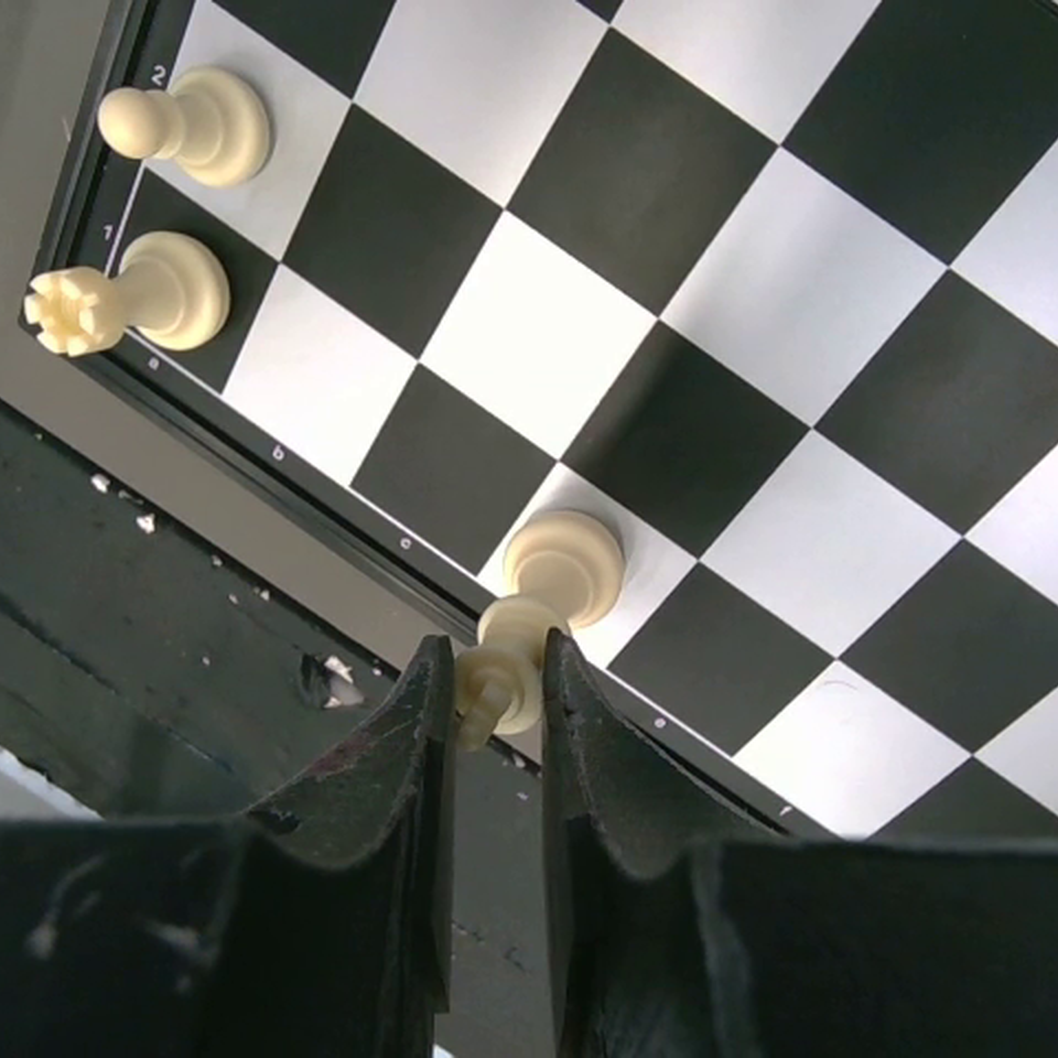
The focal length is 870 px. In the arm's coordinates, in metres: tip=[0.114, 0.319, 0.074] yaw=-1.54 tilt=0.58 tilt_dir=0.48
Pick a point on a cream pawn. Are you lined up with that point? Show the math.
Cream pawn: at (184, 126)
Going straight down, the gripper lands at: (518, 635)
Gap right in the picture ≈ -0.065 m
Gap up in the picture ≈ 0.084 m
Picture right, in the arm's axes = (cos(yaw), sin(yaw)) = (cos(-1.54), sin(-1.54)) = (0.031, -1.000)
Picture up, in the arm's axes = (-sin(yaw), cos(yaw)) = (1.000, 0.031)
Move = gap right × picture right + gap up × picture up = -0.065 × (0.031, -1.000) + 0.084 × (1.000, 0.031) = (0.082, 0.068) m
Goal = tip + move = (0.114, 0.319) + (0.082, 0.068) = (0.196, 0.387) m
Distance to move = √(0.082² + 0.068²) = 0.107 m
Lined up (within 0.02 m)? 0.107 ≥ 0.02, so no
